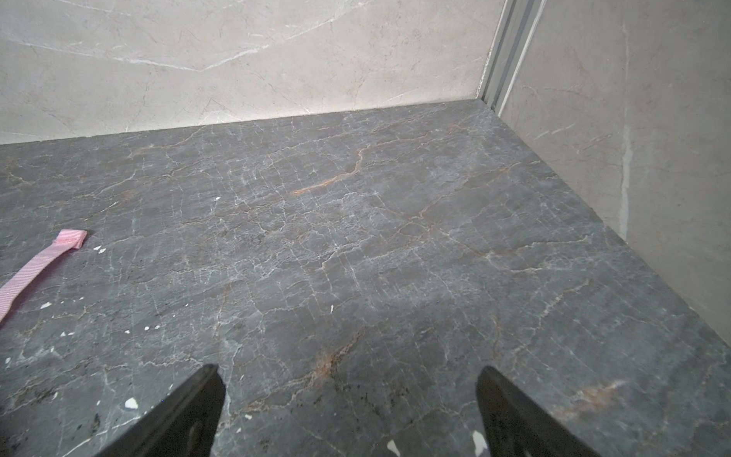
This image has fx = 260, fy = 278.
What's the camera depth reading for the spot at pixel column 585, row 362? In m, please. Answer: About 0.178 metres
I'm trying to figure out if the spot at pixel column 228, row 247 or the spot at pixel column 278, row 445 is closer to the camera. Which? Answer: The spot at pixel column 278, row 445
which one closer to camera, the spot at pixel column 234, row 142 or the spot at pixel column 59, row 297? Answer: The spot at pixel column 59, row 297
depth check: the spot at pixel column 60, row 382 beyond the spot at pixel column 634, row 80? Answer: No
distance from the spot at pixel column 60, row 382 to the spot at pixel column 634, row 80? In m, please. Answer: About 0.534 metres
